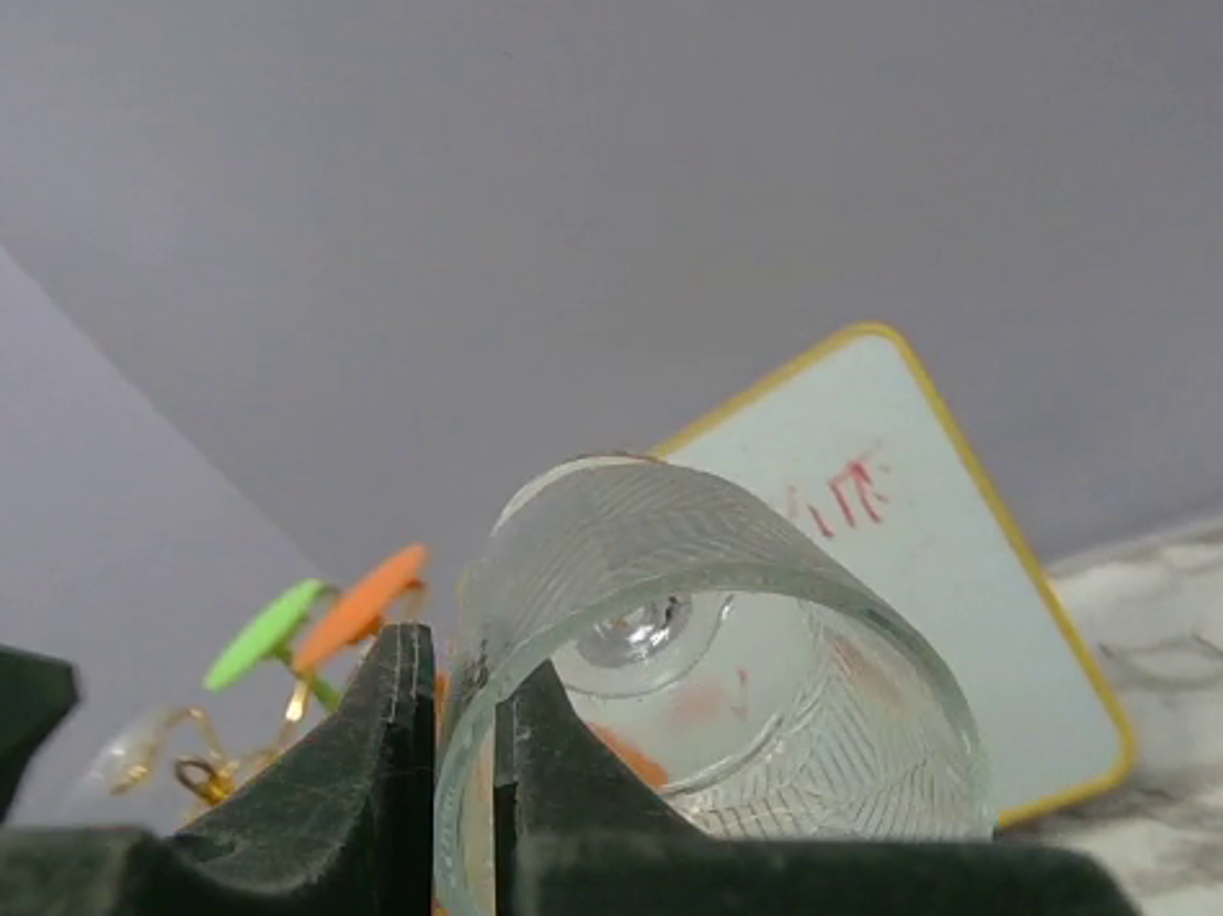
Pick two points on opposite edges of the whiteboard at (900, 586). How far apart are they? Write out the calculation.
True size ~ 27.9 cm
Endpoints: (770, 379), (1043, 811)
Size in the image = sqrt((1043 - 770)**2 + (811 - 379)**2) = 511 px
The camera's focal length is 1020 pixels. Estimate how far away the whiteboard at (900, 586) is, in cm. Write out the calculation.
Distance from the camera = focal length * true size / size in the image = 1020 * 27.9 / 511 = 55.7 cm
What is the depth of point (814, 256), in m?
0.644
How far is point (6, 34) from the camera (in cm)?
79.1
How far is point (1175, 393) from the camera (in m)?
0.603
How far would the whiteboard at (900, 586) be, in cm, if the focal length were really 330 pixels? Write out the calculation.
Distance from the camera = focal length * true size / size in the image = 330 * 27.9 / 511 = 18.0 cm
